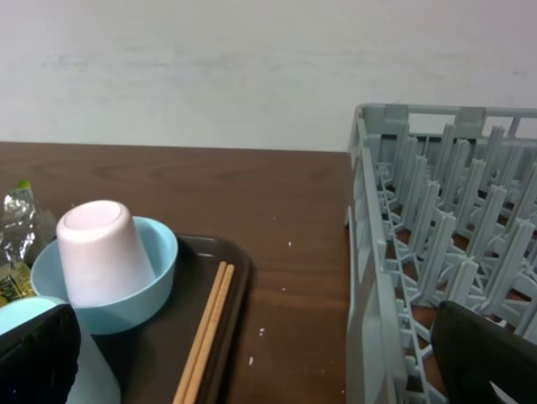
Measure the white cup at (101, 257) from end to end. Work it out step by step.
Real size ~ 8.3 cm
Opposite edges: (84, 204), (116, 301)
Size in pixels = sqrt((116 - 84)**2 + (301 - 204)**2) = 102 px
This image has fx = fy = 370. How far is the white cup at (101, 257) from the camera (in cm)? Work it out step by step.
Depth = focal length * real size / size in pixels = 370 * 8.3 / 102 = 30.1 cm
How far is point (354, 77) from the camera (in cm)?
53.8
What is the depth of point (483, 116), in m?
0.459
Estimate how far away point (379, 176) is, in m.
0.498
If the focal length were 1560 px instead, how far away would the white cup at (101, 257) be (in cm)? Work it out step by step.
Depth = focal length * real size / size in pixels = 1560 * 8.3 / 102 = 126.9 cm
